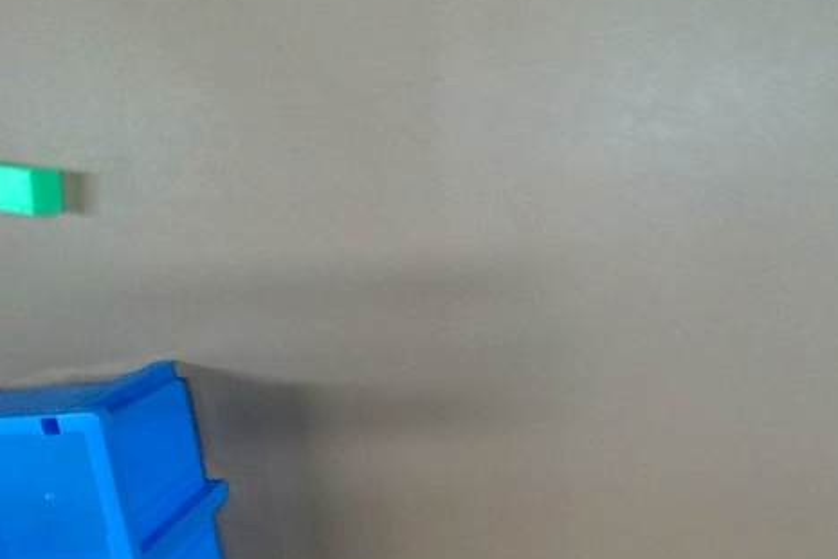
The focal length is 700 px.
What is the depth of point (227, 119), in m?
0.551
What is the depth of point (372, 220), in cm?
56.4
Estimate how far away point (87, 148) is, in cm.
56.8
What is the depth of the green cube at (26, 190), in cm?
52.9
